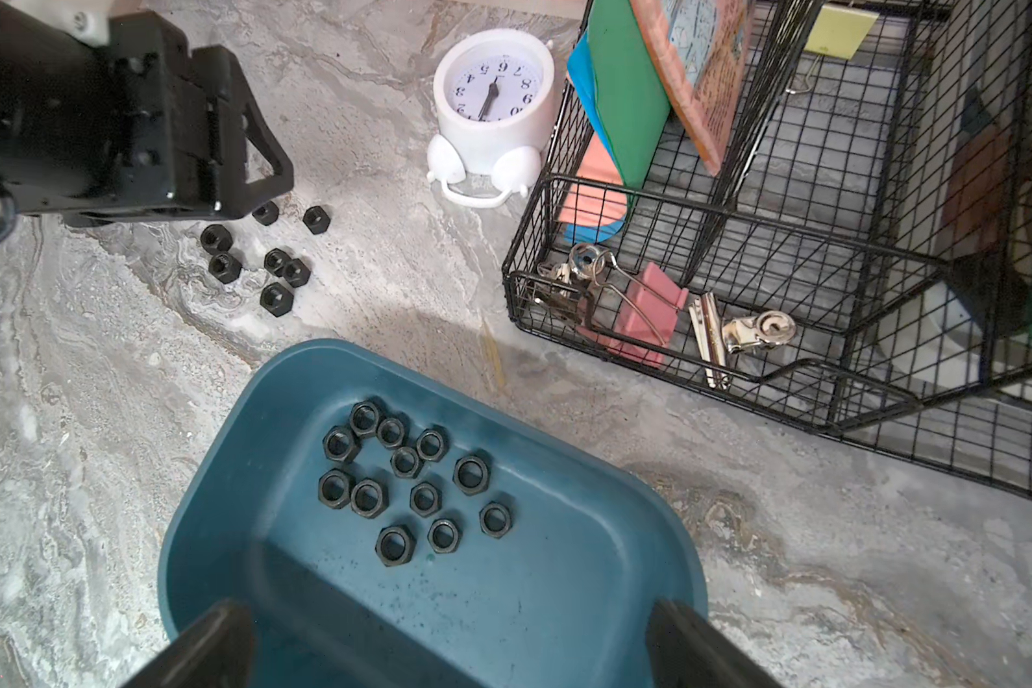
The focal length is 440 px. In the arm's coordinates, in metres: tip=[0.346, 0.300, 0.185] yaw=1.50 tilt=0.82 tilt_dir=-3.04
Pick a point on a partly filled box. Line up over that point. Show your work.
Partly filled box: pixel (496, 632)
Spot straight below the gripper: (510, 574)
Offset right in the image ≈ -0.009 m
Offset up in the image ≈ -0.028 m
Image right, in the arm's axes = (cos(yaw), sin(yaw)) = (cos(1.50), sin(1.50)) = (0.071, 0.997)
Image up, in the arm's axes = (-sin(yaw), cos(yaw)) = (-0.997, 0.071)
Move = offset right × image right + offset up × image up = -0.009 × (0.071, 0.997) + (-0.028) × (-0.997, 0.071) = (0.027, -0.011) m
Target = tip + move = (0.346, 0.300) + (0.027, -0.011) = (0.373, 0.289) m
Distance to move = √(0.027² + (-0.011)²) = 0.029 m
Lined up before moving (within 0.02 m)? 0.029 ≥ 0.02, so no
